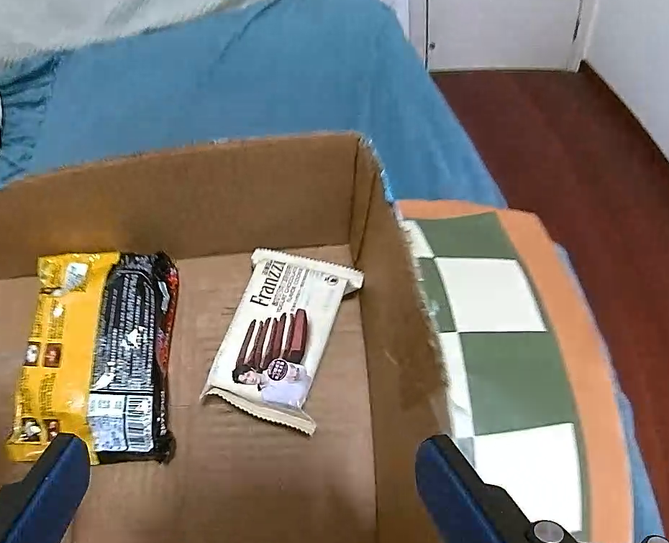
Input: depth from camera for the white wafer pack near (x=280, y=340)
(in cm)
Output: About 27.1 centimeters.
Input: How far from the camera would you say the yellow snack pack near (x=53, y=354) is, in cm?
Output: Estimated at 25.1 centimeters.
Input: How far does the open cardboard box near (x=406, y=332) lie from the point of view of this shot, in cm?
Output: That's 22.4 centimeters.
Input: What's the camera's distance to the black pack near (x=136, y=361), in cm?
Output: Estimated at 26.1 centimeters.
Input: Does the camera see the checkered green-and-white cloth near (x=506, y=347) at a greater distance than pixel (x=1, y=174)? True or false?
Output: false
